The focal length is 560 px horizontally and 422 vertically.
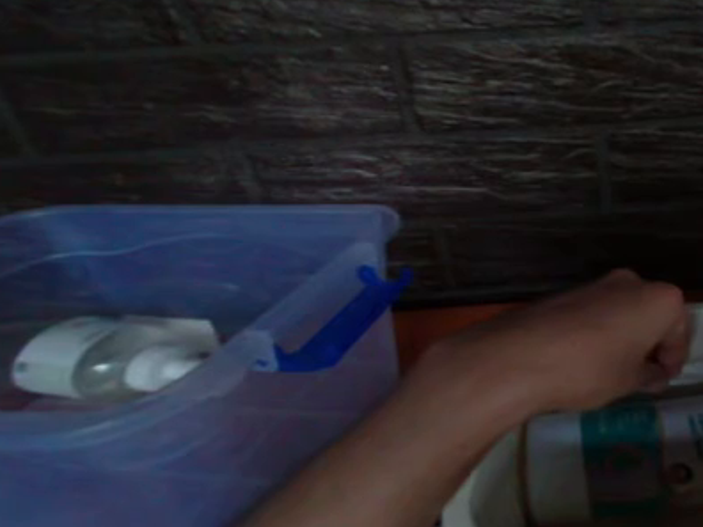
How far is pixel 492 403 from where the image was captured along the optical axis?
0.746 ft

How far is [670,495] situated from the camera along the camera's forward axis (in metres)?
0.294

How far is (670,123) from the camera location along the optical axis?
408mm

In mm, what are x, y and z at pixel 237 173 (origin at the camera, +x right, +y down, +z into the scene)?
(-93, -106, 576)

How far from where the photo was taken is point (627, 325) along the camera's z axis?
0.247m

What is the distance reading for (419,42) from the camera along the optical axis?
43.4 cm

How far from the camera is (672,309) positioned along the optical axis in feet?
0.858

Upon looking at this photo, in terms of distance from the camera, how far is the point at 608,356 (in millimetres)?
239

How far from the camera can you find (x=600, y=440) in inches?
12.57

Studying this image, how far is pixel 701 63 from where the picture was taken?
0.365 m

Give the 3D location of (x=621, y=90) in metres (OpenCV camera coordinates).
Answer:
(0.201, -0.178, 0.405)
